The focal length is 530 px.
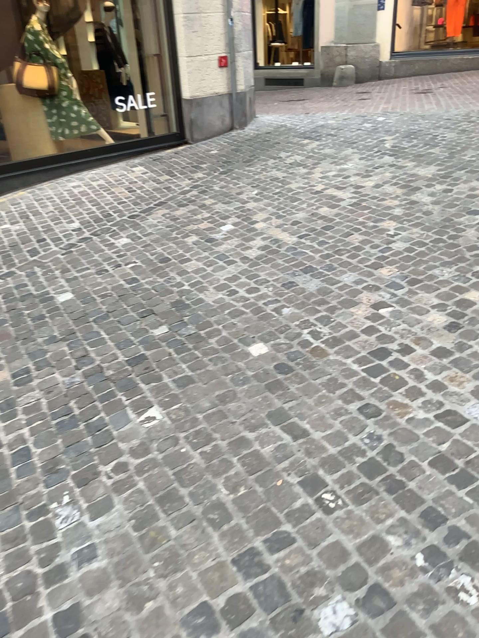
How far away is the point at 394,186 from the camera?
4.42 metres

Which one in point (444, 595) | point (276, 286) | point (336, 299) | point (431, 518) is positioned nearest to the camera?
point (444, 595)

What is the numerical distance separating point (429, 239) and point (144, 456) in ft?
7.66

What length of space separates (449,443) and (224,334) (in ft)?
4.15

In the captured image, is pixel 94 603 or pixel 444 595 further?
pixel 94 603

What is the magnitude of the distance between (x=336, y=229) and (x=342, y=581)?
272cm

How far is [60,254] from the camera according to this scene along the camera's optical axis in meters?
4.23

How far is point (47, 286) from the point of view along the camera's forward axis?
3.73 m

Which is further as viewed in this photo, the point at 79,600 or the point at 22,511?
the point at 22,511

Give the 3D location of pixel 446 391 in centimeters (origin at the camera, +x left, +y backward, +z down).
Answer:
(-84, -214, 32)

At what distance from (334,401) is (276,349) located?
1.60ft

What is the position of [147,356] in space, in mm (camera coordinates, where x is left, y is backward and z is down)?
(464, -2707, 226)

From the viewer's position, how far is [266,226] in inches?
160

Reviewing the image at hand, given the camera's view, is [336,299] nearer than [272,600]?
No

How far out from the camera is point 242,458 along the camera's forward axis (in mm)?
1976

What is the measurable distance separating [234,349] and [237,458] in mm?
757

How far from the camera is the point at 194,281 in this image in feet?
11.2

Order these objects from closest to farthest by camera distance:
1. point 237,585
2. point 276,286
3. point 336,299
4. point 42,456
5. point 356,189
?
point 237,585 < point 42,456 < point 336,299 < point 276,286 < point 356,189

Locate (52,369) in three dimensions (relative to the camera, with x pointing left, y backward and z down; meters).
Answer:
(0.96, -2.75, 0.29)

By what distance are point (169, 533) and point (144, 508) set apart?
16cm

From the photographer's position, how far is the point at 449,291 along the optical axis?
281cm

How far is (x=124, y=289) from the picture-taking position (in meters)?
3.49

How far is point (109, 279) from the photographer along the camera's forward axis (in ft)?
12.0
